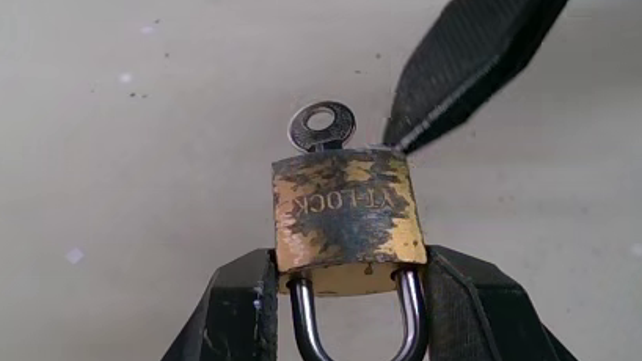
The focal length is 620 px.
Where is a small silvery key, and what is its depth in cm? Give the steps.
Position in the image: (322, 127)
Opposite edges: (288, 131), (355, 119)
Span in the image = √((355 - 288)² + (131 - 119)²) = 68 px
Physical span ≈ 1.2 cm
Distance = focal length · physical span / span in the image = 620 · 1.2 / 68 = 10.9 cm
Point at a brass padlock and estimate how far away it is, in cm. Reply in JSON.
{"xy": [347, 231], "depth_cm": 9.5}
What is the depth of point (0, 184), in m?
0.223
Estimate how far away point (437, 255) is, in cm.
9.5
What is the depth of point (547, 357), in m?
0.067
